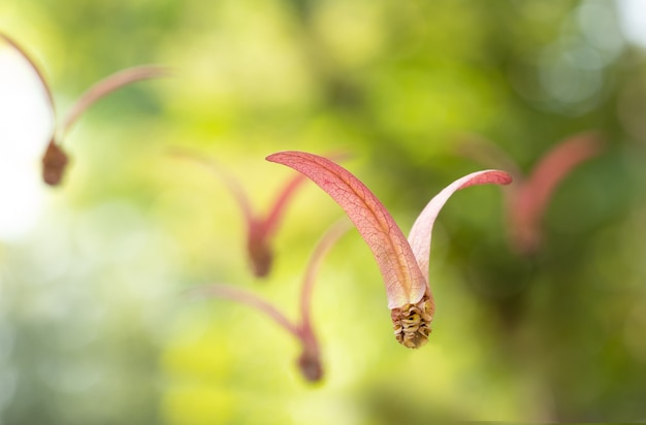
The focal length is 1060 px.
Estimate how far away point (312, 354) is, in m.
0.432
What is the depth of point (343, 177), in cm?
30.8
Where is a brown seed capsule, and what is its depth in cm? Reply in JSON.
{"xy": [413, 323], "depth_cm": 31.2}
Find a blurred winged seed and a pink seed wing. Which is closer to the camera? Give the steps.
Blurred winged seed: at (278, 316), depth ≈ 42.2 cm
Pink seed wing: at (366, 223), depth ≈ 31.0 cm
Compare the depths: 31.0 < 42.2
Closer to the camera: pink seed wing
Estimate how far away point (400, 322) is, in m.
0.314
